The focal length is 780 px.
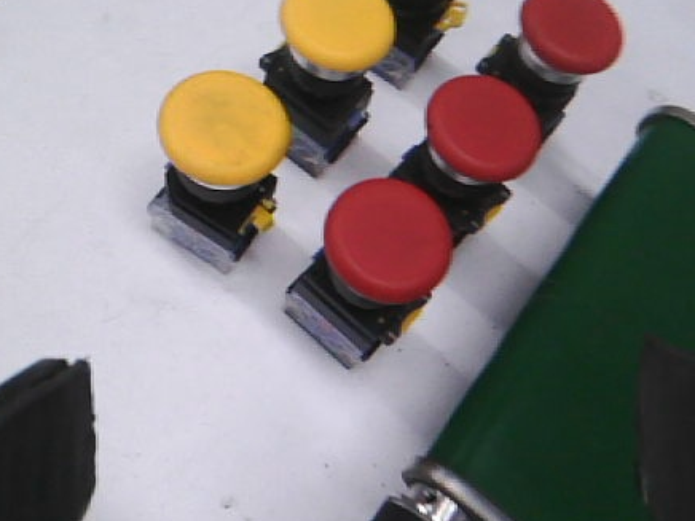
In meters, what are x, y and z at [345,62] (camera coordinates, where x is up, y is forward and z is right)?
(0.063, 0.248, -0.001)

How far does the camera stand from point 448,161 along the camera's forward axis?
0.800 feet

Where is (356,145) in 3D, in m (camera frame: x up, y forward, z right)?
(0.048, 0.323, 0.004)

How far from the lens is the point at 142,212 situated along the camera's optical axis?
11.49 inches

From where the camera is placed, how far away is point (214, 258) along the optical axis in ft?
0.927

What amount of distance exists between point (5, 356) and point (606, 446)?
7.47 inches

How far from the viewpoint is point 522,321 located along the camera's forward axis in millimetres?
236

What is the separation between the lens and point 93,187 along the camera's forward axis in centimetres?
29.1

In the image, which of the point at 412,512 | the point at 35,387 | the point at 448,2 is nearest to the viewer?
the point at 35,387

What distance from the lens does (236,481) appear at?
0.262 meters

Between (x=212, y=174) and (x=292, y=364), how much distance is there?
8.6 cm

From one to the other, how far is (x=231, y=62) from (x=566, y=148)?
14.9cm

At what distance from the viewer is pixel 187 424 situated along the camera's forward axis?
0.873 ft

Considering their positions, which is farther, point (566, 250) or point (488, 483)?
point (566, 250)

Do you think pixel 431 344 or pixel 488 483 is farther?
pixel 431 344

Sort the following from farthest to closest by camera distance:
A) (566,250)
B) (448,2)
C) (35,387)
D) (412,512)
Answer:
(448,2), (566,250), (412,512), (35,387)

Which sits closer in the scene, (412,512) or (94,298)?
(412,512)

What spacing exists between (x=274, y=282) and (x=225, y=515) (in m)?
0.083

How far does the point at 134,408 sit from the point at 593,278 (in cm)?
15.5

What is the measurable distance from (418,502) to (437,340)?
0.098 meters

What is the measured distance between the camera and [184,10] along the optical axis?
32.7 centimetres

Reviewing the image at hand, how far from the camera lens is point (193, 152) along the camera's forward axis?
0.224 m

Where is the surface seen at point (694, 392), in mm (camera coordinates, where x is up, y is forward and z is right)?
(-17, 100, 44)
